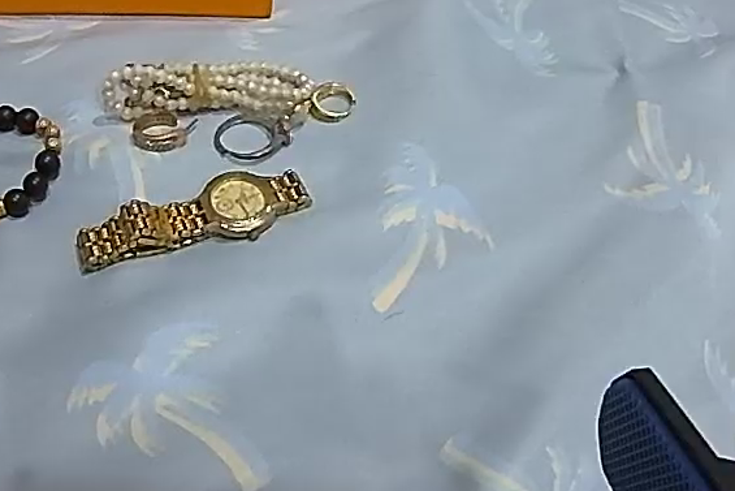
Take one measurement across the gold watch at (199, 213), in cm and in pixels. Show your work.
Physical span ≈ 7.0 cm
Edges: (77, 238), (308, 191)
Span in pixels = √((308 − 77)² + (238 − 191)²) = 236 px
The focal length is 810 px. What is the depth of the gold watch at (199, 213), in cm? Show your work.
Distance from the camera = focal length × physical span ÷ span in pixels = 810 × 7.0 ÷ 236 = 24.0 cm
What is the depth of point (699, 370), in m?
0.204
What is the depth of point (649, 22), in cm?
31.1
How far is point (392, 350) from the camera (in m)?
0.209
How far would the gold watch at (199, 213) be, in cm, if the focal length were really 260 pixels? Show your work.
Distance from the camera = focal length × physical span ÷ span in pixels = 260 × 7.0 ÷ 236 = 7.7 cm
